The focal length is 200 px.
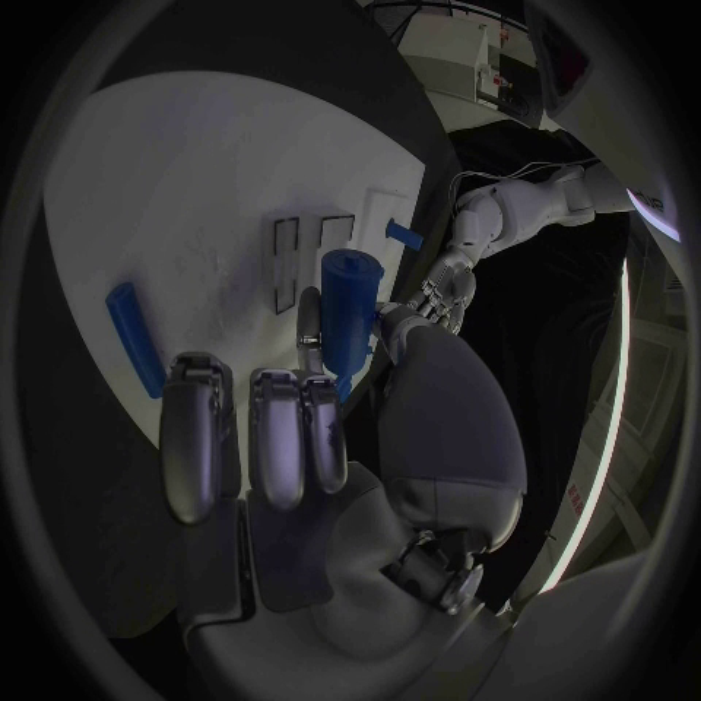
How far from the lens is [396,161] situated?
0.618ft

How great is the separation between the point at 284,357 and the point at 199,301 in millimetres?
102

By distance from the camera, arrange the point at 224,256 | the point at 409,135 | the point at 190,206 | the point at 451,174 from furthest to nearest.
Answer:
1. the point at 451,174
2. the point at 409,135
3. the point at 224,256
4. the point at 190,206

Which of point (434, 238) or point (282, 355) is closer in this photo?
point (282, 355)

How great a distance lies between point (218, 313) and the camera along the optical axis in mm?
109

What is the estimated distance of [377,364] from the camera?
560 millimetres

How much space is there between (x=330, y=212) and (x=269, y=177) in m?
0.065

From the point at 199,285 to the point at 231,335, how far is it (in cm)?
4.0

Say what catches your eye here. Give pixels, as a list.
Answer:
- blue cylinder (348,305)

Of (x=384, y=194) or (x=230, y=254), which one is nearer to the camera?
(x=230, y=254)

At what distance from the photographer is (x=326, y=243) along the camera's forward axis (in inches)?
5.62

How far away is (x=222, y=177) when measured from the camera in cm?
7.4

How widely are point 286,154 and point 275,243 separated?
0.047 m

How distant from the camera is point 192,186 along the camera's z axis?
0.211 ft

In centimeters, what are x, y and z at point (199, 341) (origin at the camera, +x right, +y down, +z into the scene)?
(-9.2, -0.5, 10.3)

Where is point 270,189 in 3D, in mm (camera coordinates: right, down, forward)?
(-46, -79, 100)

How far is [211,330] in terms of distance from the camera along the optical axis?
109mm

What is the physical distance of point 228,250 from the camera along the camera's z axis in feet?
0.319
